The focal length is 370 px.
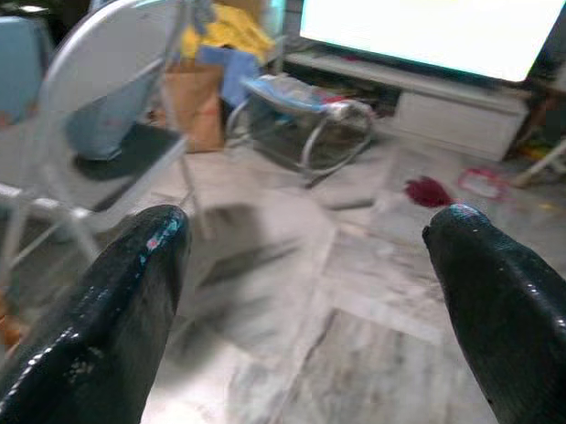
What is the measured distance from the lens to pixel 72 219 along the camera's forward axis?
662 millimetres

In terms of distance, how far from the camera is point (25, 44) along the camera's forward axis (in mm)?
830

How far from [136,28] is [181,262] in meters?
0.605

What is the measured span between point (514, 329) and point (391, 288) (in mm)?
1112

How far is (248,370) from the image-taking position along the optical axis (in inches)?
34.81

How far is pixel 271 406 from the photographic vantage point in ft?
2.720

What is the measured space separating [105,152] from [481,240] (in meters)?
0.822

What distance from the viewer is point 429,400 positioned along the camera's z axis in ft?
2.863

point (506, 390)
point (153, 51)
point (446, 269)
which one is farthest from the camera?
point (153, 51)

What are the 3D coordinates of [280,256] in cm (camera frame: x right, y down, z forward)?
(-0.9, 14.0, 117.9)

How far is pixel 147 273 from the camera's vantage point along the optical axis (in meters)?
0.070

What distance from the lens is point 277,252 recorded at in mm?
1189

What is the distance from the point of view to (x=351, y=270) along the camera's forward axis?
3.810 feet

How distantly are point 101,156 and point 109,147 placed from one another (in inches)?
1.04

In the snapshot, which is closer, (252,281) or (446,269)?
(446,269)

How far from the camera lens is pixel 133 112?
837 millimetres

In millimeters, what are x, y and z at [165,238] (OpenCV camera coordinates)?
(-25, 6, 80)

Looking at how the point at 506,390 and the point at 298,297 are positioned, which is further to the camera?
the point at 298,297

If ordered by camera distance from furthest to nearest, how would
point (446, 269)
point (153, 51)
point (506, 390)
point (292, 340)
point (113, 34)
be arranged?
point (292, 340), point (153, 51), point (113, 34), point (446, 269), point (506, 390)

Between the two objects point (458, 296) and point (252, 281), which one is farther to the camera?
point (252, 281)

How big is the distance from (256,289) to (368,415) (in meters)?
0.427

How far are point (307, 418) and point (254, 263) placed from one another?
0.461 meters

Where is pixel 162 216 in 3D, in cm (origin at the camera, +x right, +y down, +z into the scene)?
(-2.8, 0.1, 8.7)
